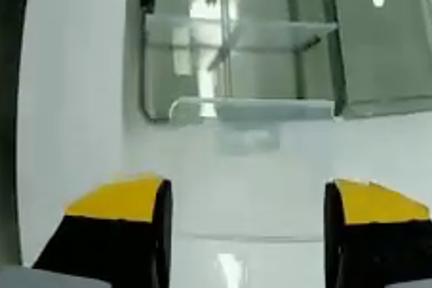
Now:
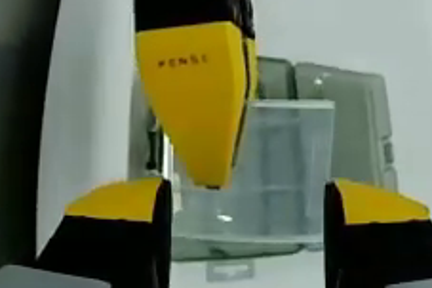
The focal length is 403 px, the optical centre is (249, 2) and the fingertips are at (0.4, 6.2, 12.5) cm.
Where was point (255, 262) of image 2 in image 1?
[280, 128]
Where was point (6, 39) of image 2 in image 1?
out of view
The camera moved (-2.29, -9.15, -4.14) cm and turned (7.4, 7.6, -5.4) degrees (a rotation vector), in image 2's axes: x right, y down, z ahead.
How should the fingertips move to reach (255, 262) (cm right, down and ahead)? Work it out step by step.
Match in image 1: (280, 128)
Lens distortion: too large to triangulate
Depth ≈ 28.8 cm
Right of the camera ≈ 0.5 cm
Down from the camera ≈ 21.8 cm
Offset = (right, down, depth) − fingertips = (0.5, 21.8, 28.8) − (0.4, 6.2, 12.5) = (0.1, 15.6, 16.3) cm
Would the fingertips close on that exact spot? no
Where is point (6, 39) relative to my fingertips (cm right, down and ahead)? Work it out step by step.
Match in image 1: out of view, so can't triangulate
Depth ≈ 27.3 cm
Right of the camera ≈ -19.0 cm
Down from the camera ≈ 2.9 cm
Offset = (right, down, depth) − fingertips = (-19.0, 2.9, 27.3) − (0.4, 6.2, 12.5) = (-19.4, -3.3, 14.8) cm
Would the fingertips close on that exact spot? no
